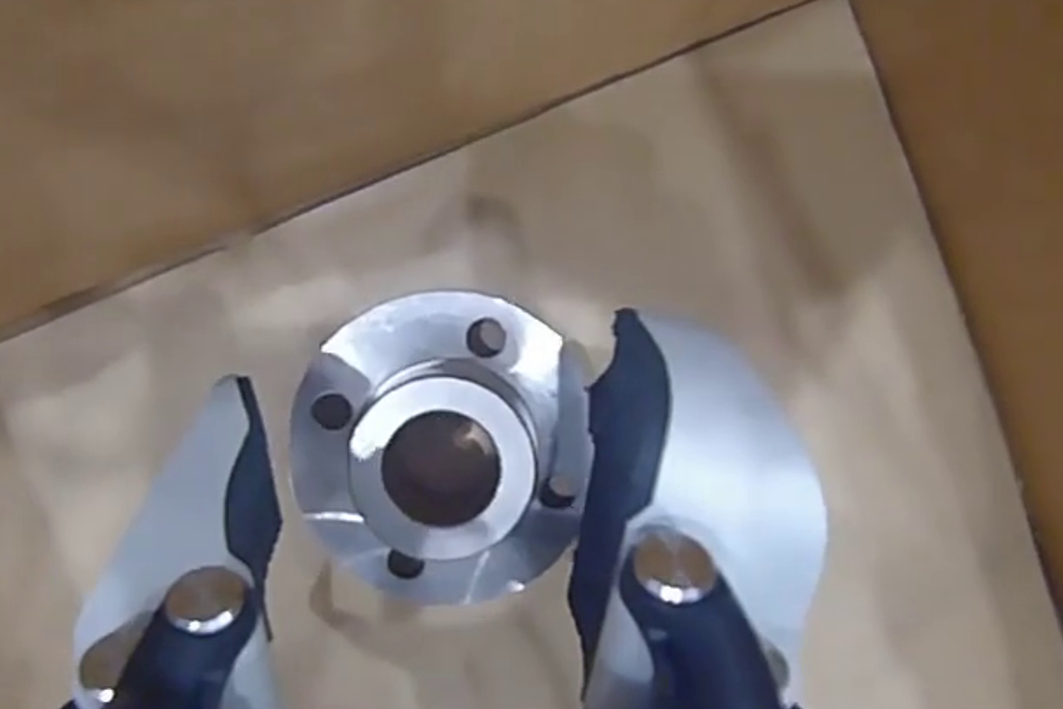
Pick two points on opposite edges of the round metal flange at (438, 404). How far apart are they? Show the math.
Actual span ≈ 5.4 cm
Opposite edges: (438, 290), (438, 603)
Span in pixels = 603 − 290 = 313 px
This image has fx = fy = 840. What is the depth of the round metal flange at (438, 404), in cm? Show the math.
Depth = focal length × actual span ÷ span in pixels = 840 × 5.4 ÷ 313 = 14.5 cm
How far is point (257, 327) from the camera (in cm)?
15.5
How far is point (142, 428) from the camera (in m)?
0.158
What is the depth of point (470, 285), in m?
0.152
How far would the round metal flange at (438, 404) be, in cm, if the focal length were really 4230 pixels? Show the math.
Depth = focal length × actual span ÷ span in pixels = 4230 × 5.4 ÷ 313 = 73.0 cm
